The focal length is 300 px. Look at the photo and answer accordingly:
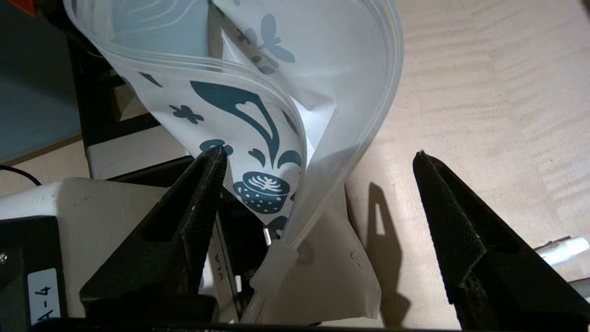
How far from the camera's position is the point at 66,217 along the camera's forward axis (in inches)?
6.14

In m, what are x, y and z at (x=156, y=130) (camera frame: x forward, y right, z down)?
(0.396, -0.184, -0.047)

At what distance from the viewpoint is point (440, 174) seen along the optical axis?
0.333 feet

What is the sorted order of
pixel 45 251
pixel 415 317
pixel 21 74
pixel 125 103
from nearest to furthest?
1. pixel 45 251
2. pixel 415 317
3. pixel 125 103
4. pixel 21 74

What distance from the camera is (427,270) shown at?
21.0cm

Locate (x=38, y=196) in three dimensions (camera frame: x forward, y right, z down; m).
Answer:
(0.157, -0.135, 0.016)

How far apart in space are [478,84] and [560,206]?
10.3 centimetres

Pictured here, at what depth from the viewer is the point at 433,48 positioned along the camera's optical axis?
0.234 meters

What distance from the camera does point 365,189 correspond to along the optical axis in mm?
230

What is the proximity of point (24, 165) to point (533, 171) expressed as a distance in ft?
5.162

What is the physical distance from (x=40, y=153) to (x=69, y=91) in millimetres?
446

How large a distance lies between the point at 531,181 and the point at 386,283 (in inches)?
4.96

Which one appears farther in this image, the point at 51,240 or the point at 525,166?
the point at 525,166

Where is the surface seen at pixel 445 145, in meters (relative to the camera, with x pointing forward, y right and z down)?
(0.221, 0.112, -0.015)

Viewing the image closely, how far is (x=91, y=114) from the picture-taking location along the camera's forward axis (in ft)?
1.366

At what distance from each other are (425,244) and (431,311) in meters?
0.046

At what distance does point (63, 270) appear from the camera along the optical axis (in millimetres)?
146

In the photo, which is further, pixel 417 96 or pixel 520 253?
pixel 417 96

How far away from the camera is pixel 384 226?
0.221 metres

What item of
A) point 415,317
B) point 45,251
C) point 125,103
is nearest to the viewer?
point 45,251

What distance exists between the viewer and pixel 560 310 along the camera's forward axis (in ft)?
0.192

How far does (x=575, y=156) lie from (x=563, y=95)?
1.81 inches

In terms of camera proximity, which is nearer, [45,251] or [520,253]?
[520,253]
